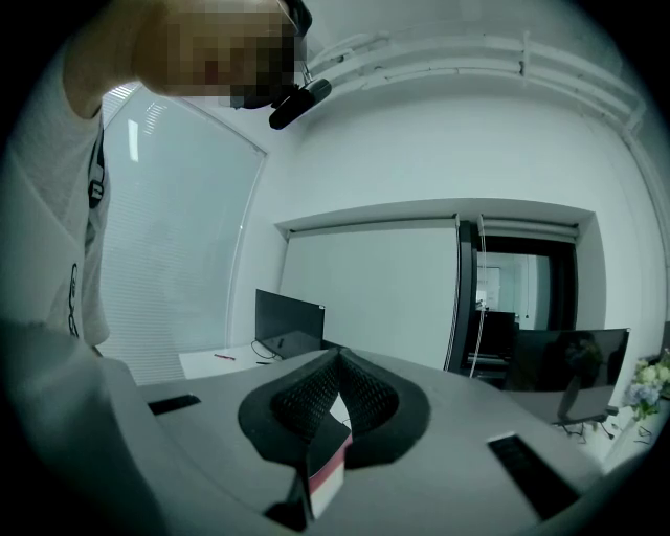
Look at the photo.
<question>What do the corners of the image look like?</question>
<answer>The corners are dark, as if seen through a round wide-angle lens.</answer>
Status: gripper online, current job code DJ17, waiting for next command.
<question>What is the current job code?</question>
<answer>DJ17</answer>
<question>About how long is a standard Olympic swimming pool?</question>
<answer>A standard Olympic swimming pool is 50 metres long.</answer>
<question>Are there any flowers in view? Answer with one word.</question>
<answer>Yes</answer>
<question>Camera-to-walls at (419,137) range? (Unit: centimetres) Digits only.</question>
<answer>80.4</answer>
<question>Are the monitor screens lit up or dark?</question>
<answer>They are dark.</answer>
